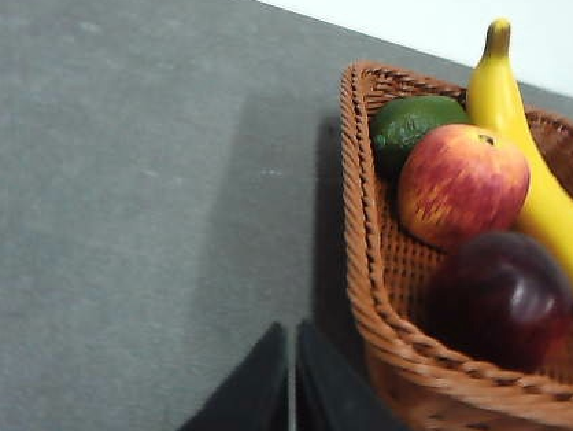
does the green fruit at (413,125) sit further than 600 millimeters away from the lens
no
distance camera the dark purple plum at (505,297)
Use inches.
10.4
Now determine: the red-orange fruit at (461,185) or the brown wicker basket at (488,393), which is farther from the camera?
red-orange fruit
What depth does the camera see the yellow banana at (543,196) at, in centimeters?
37.4
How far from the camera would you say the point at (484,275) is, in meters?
0.274
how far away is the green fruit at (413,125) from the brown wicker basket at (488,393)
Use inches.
8.1
